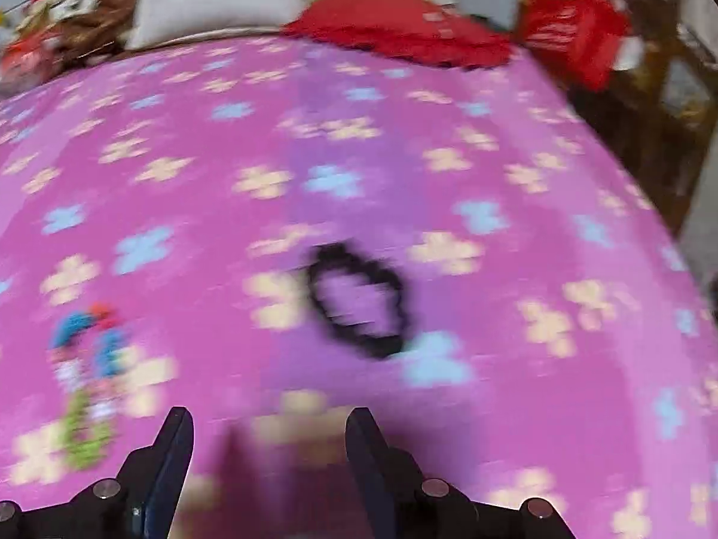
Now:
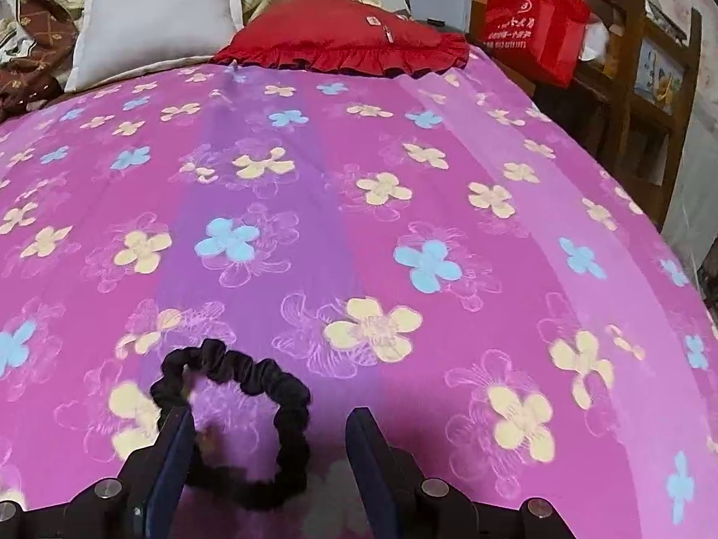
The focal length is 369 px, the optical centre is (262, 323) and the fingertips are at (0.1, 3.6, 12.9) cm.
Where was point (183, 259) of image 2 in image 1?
[298, 191]
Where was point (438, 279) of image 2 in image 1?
[488, 226]
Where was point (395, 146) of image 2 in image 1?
[453, 128]
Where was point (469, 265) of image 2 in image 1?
[509, 221]
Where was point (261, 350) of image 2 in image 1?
[375, 254]
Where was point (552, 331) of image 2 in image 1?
[567, 275]
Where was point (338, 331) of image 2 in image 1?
[421, 250]
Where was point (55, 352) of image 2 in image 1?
[199, 250]
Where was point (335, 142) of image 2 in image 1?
[406, 118]
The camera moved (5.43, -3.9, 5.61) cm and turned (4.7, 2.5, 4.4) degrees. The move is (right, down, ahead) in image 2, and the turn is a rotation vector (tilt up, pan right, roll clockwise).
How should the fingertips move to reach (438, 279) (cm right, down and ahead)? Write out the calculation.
Match in image 1: (488, 226)
Lens distortion: too large to triangulate
Depth ≈ 17.8 cm
Right of the camera ≈ 9.3 cm
Down from the camera ≈ -2.3 cm
From the fingertips = (right, down, depth) - fingertips = (9.3, -2.3, 17.8) - (0.1, 3.6, 12.9) = (9.2, -5.9, 4.9) cm
Between the fingers? no
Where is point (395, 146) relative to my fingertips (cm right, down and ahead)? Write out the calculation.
Match in image 1: (453, 128)
Lens distortion: too large to triangulate
Depth ≈ 26.3 cm
Right of the camera ≈ 10.9 cm
Down from the camera ≈ -14.5 cm
From the fingertips = (right, down, depth) - fingertips = (10.9, -14.5, 26.3) - (0.1, 3.6, 12.9) = (10.8, -18.1, 13.4) cm
Between the fingers? no
